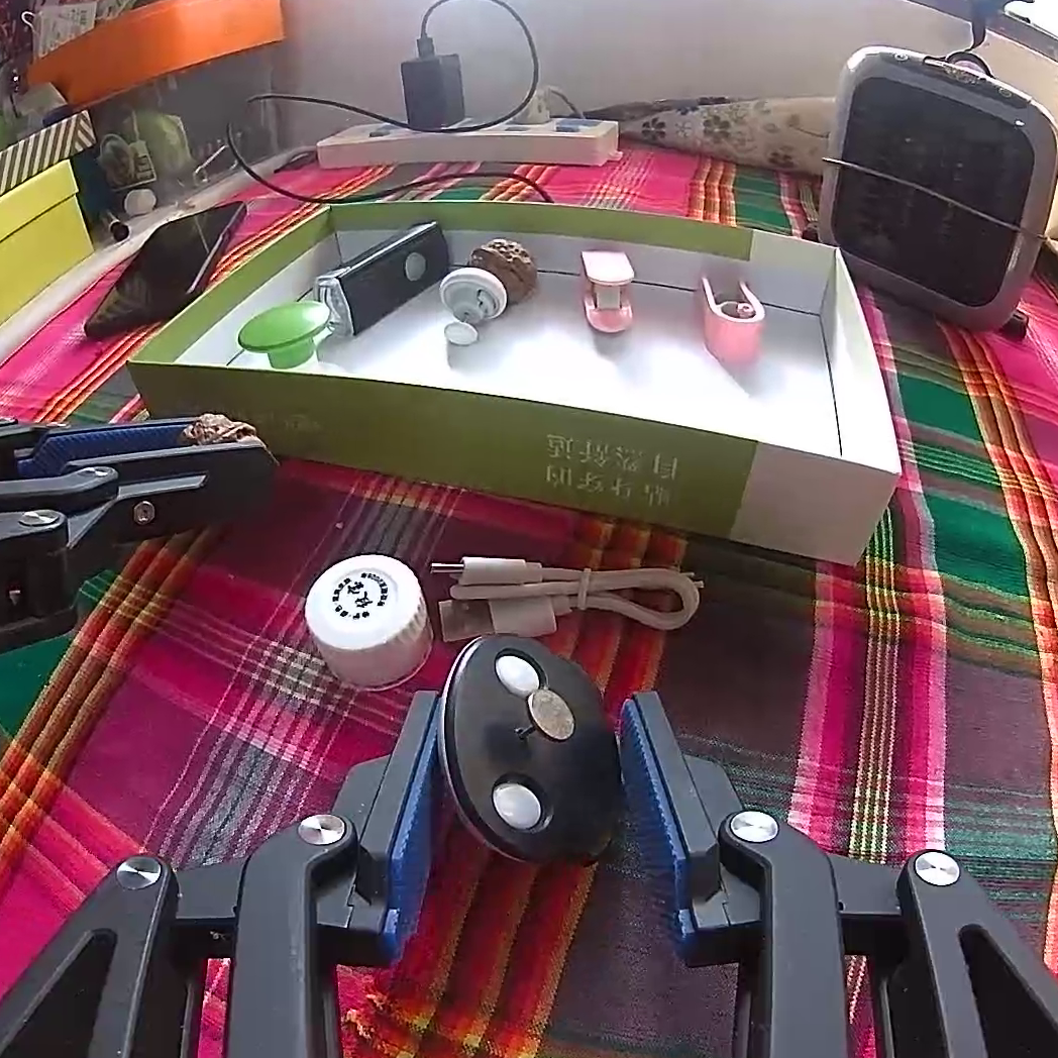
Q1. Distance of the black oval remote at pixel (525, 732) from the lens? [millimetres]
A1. The camera is 111 mm from the black oval remote at pixel (525, 732).

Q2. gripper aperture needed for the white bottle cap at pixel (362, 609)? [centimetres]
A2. Close to 2.6 cm.

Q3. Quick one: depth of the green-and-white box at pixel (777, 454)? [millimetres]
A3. 135 mm.

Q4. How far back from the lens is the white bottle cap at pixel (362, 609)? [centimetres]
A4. Its depth is about 13.1 cm.

